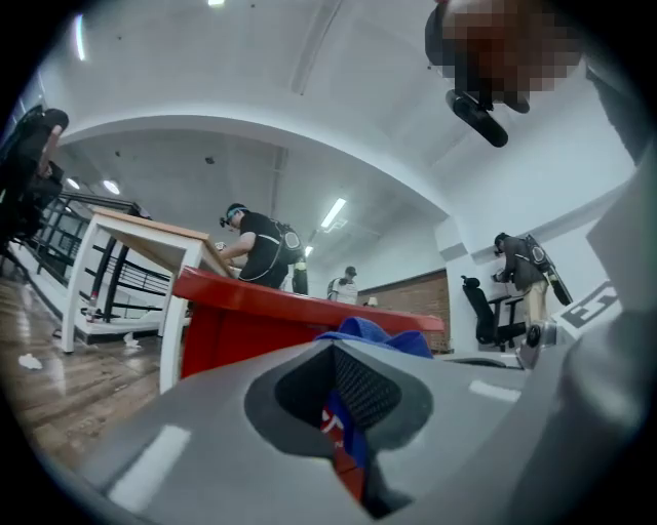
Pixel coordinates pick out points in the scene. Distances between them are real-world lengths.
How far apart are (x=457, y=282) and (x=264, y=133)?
121.82 inches

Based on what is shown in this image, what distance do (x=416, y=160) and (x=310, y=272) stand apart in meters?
5.389

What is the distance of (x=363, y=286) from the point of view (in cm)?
420.3

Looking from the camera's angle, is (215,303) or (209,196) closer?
(215,303)

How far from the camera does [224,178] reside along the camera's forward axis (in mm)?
3000

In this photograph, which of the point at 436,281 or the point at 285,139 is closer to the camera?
the point at 285,139

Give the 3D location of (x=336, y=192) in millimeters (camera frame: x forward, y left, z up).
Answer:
(3274, -168, 1618)

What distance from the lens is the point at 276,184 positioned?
10.751 feet

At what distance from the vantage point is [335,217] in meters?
3.667

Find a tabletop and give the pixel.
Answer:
(134,220)

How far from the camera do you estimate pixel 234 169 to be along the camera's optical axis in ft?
9.212

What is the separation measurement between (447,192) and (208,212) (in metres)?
6.136

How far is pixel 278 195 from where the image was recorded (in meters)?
3.610

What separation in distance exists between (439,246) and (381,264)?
170.9 centimetres

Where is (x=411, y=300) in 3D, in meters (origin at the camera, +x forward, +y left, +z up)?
(2.766, -1.597, -0.707)

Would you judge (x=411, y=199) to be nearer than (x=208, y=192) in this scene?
Yes

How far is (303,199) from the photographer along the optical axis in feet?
11.942

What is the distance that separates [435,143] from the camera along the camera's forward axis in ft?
6.043
